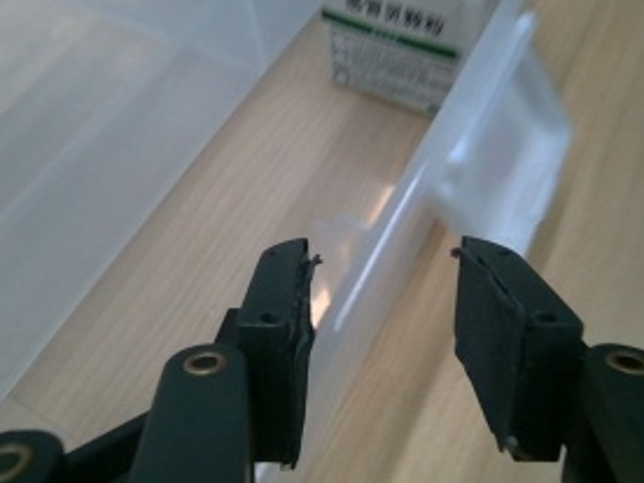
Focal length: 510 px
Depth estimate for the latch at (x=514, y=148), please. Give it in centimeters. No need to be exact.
18 cm
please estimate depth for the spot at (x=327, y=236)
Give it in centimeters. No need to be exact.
24 cm
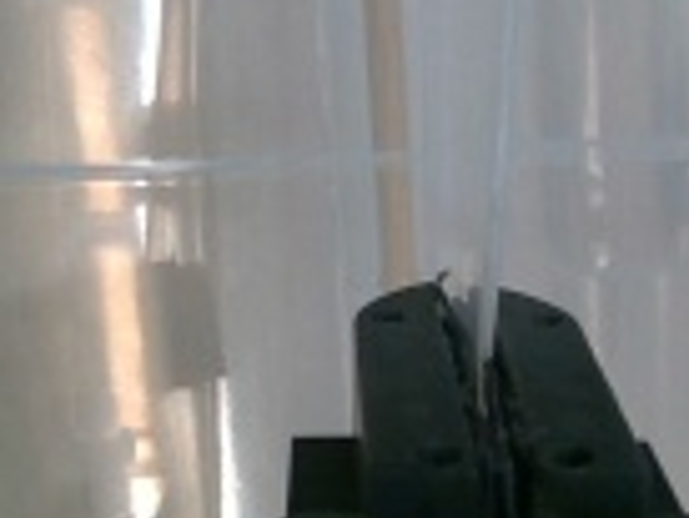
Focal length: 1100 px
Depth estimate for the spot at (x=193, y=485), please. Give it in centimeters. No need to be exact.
28 cm
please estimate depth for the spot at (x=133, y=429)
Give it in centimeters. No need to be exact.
28 cm
